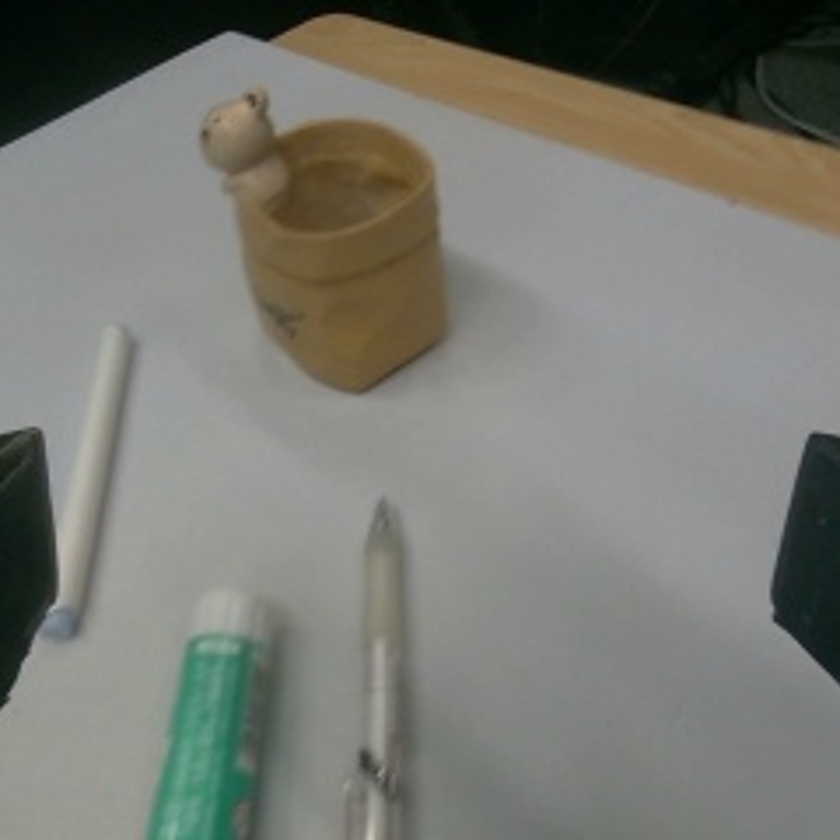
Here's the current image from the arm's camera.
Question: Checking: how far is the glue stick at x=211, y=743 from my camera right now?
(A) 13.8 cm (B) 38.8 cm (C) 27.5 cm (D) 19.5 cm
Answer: D

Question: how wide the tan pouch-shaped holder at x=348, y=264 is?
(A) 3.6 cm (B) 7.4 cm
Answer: B

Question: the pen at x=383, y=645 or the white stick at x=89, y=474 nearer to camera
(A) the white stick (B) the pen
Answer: B

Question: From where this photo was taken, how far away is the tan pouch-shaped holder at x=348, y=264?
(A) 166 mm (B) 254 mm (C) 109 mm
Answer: B

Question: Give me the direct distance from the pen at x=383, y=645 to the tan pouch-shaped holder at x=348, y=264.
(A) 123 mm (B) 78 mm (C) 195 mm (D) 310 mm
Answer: A

